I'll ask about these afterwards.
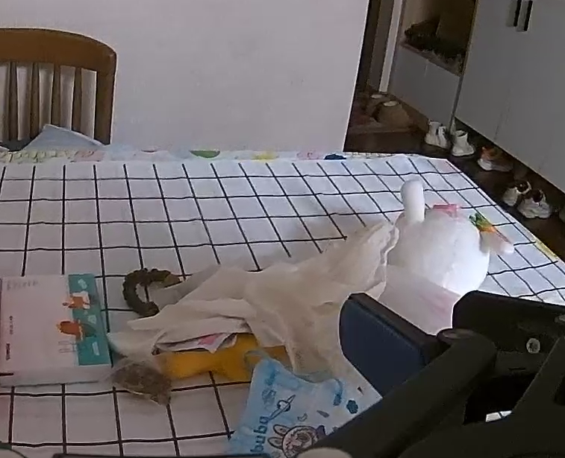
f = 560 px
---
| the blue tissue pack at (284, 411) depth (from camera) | 0.387 meters |
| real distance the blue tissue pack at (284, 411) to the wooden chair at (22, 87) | 1.101 meters |
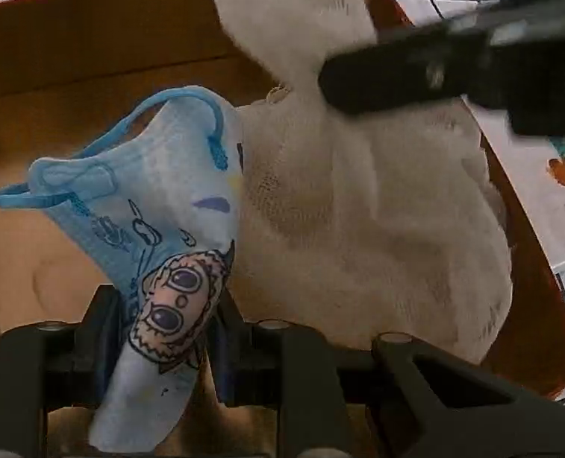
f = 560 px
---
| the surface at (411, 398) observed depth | 0.080 meters |
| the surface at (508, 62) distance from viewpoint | 0.071 meters |
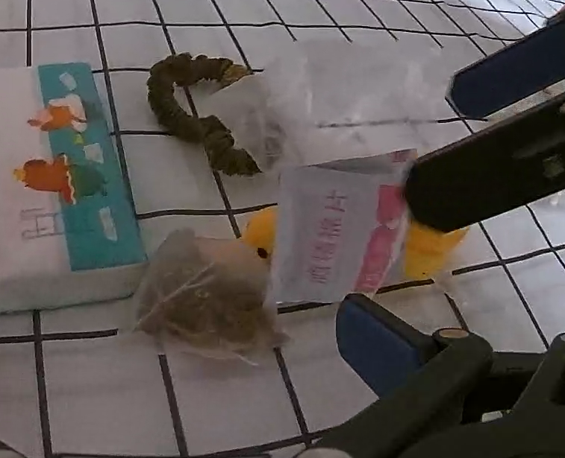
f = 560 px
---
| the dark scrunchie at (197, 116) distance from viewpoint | 0.251 meters |
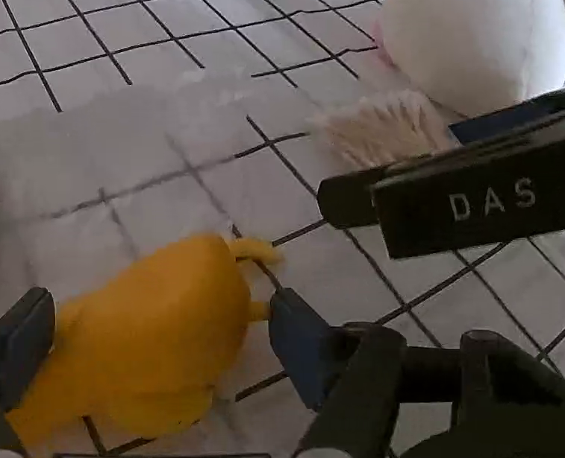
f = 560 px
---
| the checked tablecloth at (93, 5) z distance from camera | 0.300 meters |
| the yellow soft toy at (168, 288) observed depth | 0.142 meters |
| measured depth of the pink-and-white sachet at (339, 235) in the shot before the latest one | 0.179 meters |
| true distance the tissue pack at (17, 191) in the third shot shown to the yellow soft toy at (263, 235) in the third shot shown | 0.084 meters |
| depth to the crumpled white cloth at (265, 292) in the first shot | 0.436 meters |
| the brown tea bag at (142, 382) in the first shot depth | 0.393 meters |
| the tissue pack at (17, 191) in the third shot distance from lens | 0.170 meters |
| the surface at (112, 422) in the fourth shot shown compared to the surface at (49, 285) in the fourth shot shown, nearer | the surface at (112, 422) in the fourth shot shown |
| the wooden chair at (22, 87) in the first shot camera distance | 1.180 meters |
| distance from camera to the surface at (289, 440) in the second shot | 0.070 meters |
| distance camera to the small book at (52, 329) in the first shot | 0.405 meters |
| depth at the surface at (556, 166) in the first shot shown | 2.295 meters |
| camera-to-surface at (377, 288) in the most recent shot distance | 0.204 meters |
